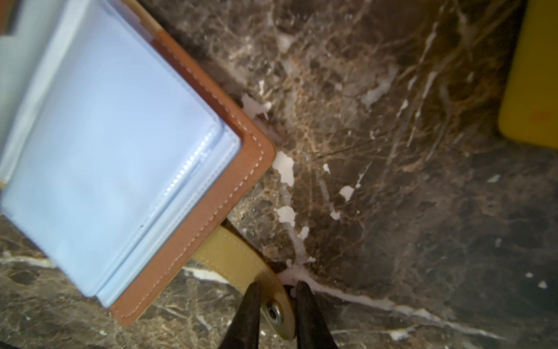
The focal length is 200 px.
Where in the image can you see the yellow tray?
[531, 76]

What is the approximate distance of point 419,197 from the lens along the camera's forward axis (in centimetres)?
8.1

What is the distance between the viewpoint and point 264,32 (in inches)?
2.79

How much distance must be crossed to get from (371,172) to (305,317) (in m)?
0.06

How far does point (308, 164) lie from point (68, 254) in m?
0.11

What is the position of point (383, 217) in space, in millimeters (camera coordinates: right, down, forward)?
(46, 14, 84)

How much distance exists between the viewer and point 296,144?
8.0 cm

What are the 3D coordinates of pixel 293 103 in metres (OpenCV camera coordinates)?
(0.006, -0.028, 0.076)

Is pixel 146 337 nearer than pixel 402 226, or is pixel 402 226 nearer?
pixel 402 226

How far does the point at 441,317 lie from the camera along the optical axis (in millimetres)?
93

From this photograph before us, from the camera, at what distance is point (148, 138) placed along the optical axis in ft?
0.22

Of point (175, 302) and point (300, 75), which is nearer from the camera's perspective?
point (300, 75)

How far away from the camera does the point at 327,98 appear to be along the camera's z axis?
7.5 centimetres

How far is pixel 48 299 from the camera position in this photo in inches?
4.39

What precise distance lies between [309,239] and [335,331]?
51 millimetres

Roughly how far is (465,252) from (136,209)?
0.14 metres

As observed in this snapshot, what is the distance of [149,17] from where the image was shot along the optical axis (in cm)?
6.7

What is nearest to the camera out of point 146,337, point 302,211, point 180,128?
point 180,128
